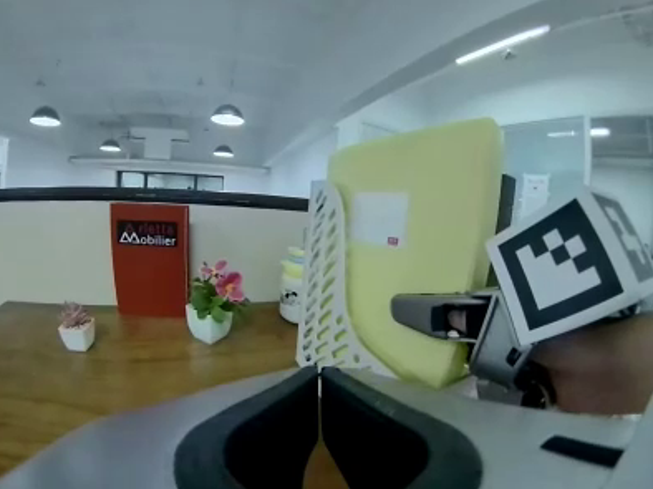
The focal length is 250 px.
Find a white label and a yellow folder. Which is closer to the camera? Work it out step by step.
White label: pixel (380, 221), depth ≈ 26.3 cm
Yellow folder: pixel (431, 259), depth ≈ 20.9 cm
Depths: 20.9 < 26.3
Closer to the camera: yellow folder
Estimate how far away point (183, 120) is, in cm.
473.9
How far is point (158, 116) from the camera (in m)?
4.476
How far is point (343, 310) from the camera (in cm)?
29.0
